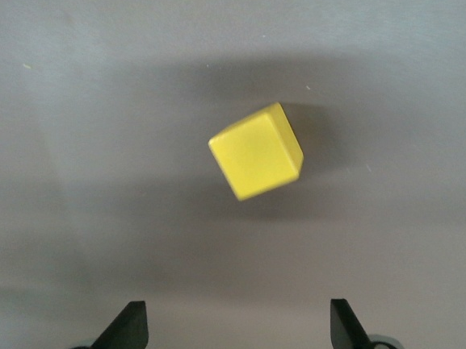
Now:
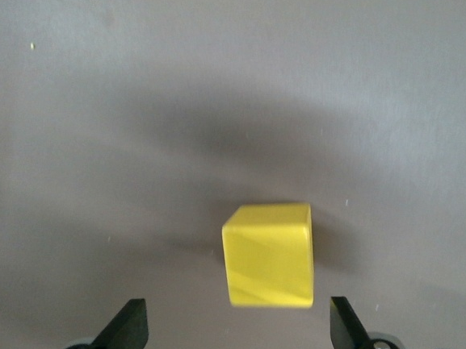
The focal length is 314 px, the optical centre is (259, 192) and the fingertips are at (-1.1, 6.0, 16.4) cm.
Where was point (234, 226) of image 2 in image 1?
[217, 136]
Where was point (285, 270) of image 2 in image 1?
[266, 156]
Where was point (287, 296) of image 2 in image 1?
[276, 175]
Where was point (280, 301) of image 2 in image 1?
[273, 182]
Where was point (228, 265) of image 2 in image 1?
[224, 166]
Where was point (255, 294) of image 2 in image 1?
[252, 181]
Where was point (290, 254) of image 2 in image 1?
[265, 139]
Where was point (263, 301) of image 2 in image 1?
[260, 185]
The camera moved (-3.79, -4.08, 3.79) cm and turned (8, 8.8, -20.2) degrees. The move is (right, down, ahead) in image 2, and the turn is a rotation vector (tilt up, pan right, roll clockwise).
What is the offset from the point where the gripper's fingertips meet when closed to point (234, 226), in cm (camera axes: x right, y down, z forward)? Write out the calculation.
Match in image 1: (217, 136)
Lens distortion: small
With the camera's turn undone = (217, 136) rotated by (-8, -8.8, 20.2) degrees = (183, 159)
Parallax in y = 159 - 226 = -67 px
Pixels from centre = 159 - 192 = -33 px
Depth = (focal length * move down - pixels from centre * move ahead) / parallax = (314 * (-4.08) - (-33) * 3.79) / (-67) = (-1281.12 - (-125.07)) / (-67) = -1156.05 / (-67) = 17.3 cm
Right of the camera = (x - centre x) * depth / focal length = (234 - 259) * 17.3 / 314 = -1.4 cm
Down from the camera = (y - centre y) * depth / focal length = (226 - 192) * 17.3 / 314 = 1.9 cm
Offset = (right, down, depth) - fingertips = (-1.4, 1.9, 17.3) - (-1.1, 6.0, 16.4) = (-0.3, -4.1, 0.9) cm
Between the fingers? no
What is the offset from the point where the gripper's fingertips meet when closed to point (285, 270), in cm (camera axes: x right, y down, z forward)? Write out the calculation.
Match in image 1: (266, 156)
Lens distortion: small
With the camera's turn undone = (266, 156) rotated by (-8, -8.8, 20.2) degrees = (223, 195)
Parallax in y = 195 - 270 = -75 px
Pixels from centre = 195 - 192 = 3 px
Depth = (focal length * move down - pixels from centre * move ahead) / parallax = (314 * (-4.08) - 3 * 3.79) / (-75) = (-1281.12 - 11.37) / (-75) = -1292.49 / (-75) = 17.2 cm
Right of the camera = (x - centre x) * depth / focal length = (285 - 259) * 17.2 / 314 = 1.4 cm
Down from the camera = (y - centre y) * depth / focal length = (270 - 192) * 17.2 / 314 = 4.3 cm
Offset = (right, down, depth) - fingertips = (1.4, 4.3, 17.2) - (-1.1, 6.0, 16.4) = (2.5, -1.7, 0.8) cm
Between the fingers? maybe
